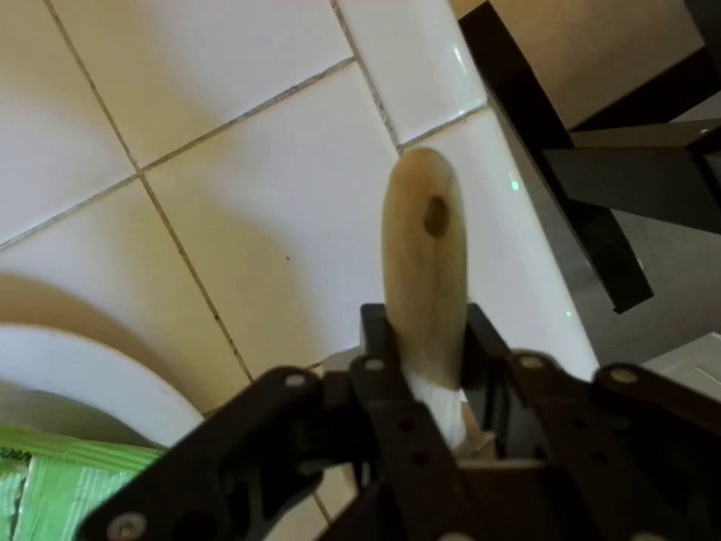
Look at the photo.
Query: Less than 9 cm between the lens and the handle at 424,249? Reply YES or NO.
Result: NO
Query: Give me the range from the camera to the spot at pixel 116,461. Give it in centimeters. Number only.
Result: 22.9
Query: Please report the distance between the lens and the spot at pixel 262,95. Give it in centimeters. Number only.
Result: 23.1
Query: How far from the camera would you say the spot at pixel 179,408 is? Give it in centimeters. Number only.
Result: 23.5
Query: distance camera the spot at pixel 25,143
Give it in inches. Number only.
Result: 9.3
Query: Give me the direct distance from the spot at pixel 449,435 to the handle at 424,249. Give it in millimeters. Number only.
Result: 56
